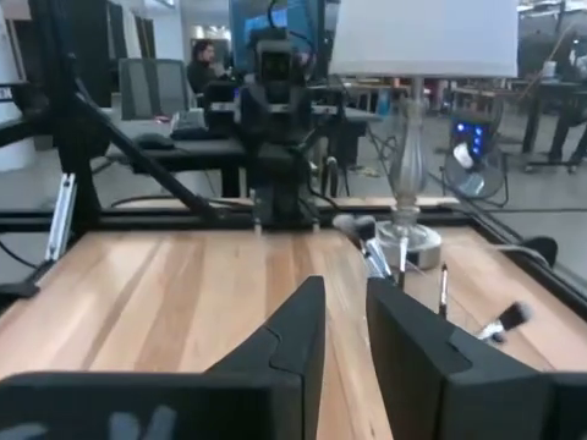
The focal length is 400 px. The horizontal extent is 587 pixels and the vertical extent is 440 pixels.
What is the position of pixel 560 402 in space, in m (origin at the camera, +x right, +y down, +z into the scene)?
(0.025, 0.017, 0.035)

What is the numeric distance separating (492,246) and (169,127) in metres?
1.08

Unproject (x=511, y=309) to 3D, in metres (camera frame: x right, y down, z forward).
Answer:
(0.173, 0.071, 0.306)

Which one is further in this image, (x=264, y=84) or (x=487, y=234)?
(x=487, y=234)

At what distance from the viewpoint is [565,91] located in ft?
13.69

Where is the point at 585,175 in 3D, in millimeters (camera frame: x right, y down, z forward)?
(3135, -480, 4116)

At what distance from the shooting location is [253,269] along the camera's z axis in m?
0.59

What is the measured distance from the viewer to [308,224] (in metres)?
0.72

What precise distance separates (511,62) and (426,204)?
0.41 m

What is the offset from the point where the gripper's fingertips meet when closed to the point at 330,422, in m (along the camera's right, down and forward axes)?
(0.018, 0.157, 0.234)

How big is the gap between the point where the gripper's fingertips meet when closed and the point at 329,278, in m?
0.47

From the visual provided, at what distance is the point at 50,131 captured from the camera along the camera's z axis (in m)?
0.65

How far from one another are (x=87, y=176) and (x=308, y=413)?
2.349ft

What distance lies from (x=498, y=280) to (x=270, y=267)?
1.098ft

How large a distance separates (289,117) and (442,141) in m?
3.65

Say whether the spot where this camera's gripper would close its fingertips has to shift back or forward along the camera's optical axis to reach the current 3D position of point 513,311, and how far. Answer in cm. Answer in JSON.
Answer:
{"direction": "forward", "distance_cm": 19.6}

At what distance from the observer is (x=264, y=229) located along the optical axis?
72.5 cm

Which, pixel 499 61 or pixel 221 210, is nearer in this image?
pixel 499 61

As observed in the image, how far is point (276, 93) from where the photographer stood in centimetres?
53.0

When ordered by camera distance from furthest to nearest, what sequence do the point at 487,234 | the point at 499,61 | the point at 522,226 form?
the point at 522,226 → the point at 487,234 → the point at 499,61

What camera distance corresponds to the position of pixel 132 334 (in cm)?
45.3

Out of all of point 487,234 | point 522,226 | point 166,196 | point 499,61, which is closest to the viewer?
point 499,61

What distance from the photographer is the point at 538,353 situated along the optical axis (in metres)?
0.42

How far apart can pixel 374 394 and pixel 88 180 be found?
57.6cm

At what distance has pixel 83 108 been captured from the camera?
64.1 cm

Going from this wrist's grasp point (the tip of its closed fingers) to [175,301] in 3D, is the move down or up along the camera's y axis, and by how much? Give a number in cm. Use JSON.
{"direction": "down", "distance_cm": 8.6}

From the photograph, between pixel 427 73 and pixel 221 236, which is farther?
pixel 221 236
